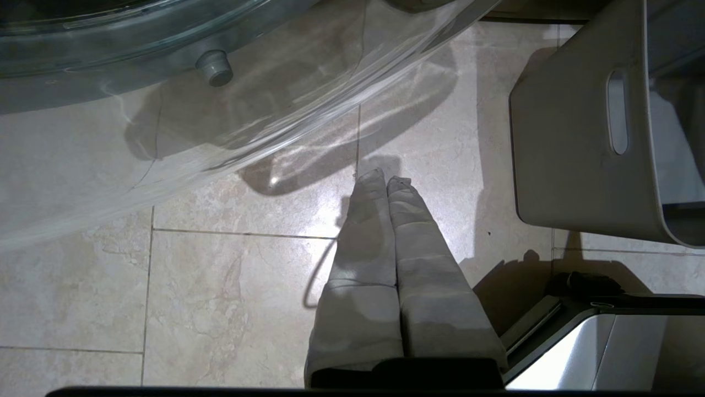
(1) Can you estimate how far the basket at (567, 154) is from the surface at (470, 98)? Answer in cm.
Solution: 22.7 centimeters
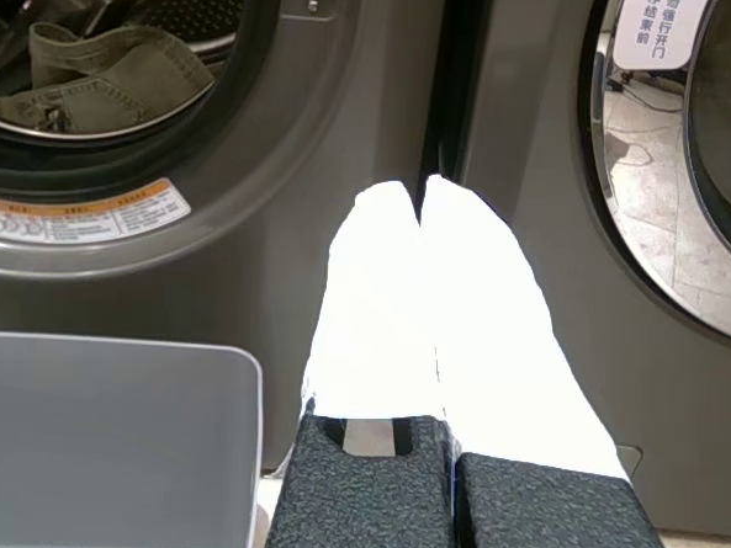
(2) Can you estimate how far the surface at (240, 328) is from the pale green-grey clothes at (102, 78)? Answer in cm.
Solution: 28.7 centimeters
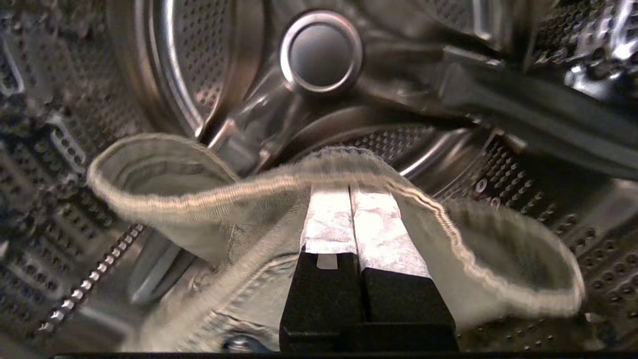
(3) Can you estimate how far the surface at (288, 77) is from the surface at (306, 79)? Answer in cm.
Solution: 3.0 centimeters
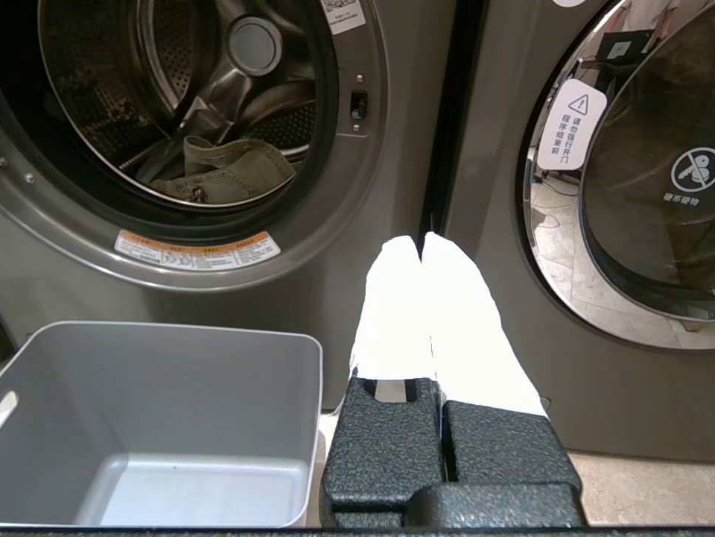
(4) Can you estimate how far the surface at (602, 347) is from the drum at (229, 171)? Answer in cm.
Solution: 65.9 centimeters
